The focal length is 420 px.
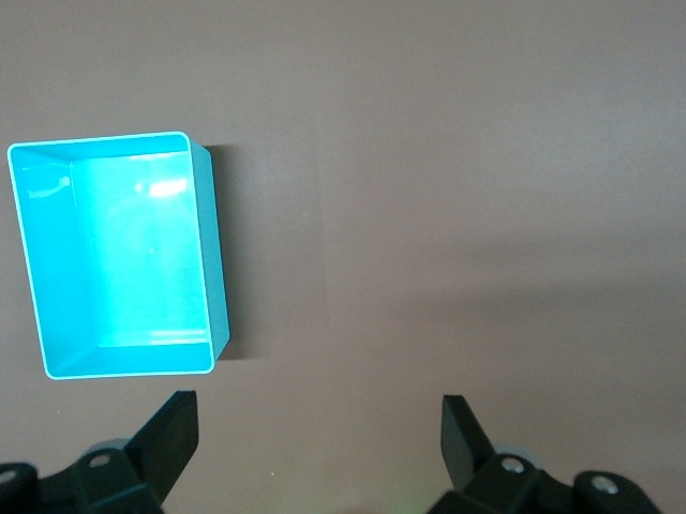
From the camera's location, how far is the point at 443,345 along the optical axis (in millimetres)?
651

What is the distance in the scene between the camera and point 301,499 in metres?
0.70

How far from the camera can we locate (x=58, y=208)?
0.61 meters

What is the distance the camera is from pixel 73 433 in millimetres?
692

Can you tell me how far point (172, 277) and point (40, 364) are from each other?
0.27 meters

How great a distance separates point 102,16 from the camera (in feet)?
1.95

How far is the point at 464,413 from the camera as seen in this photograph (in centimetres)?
13.5

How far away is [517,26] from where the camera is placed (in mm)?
581

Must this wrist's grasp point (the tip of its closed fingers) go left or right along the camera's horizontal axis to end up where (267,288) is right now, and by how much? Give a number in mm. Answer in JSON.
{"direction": "left", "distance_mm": 112}

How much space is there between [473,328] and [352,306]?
191mm

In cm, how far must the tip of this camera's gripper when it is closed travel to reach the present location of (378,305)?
48.4

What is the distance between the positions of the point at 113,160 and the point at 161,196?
0.297ft

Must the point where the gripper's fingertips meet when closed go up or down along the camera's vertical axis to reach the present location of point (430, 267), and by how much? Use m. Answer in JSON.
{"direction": "up", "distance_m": 0.054}

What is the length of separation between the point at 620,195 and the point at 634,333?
21.6cm

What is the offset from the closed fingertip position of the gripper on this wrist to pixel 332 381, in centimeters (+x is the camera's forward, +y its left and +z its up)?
(50.1, 1.1, -13.0)

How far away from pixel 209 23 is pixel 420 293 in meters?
0.50

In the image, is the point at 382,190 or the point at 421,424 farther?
the point at 421,424

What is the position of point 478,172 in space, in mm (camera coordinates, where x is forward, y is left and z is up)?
(611, -195, 131)

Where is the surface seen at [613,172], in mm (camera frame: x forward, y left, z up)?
(606, -393, 131)

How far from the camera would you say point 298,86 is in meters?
0.60

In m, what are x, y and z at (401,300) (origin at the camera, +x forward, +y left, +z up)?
(0.642, -0.085, -0.060)

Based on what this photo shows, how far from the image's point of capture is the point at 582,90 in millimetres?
590

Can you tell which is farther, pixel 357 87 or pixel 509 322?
pixel 509 322

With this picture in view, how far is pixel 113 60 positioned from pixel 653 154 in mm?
802

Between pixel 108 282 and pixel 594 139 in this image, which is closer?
pixel 594 139
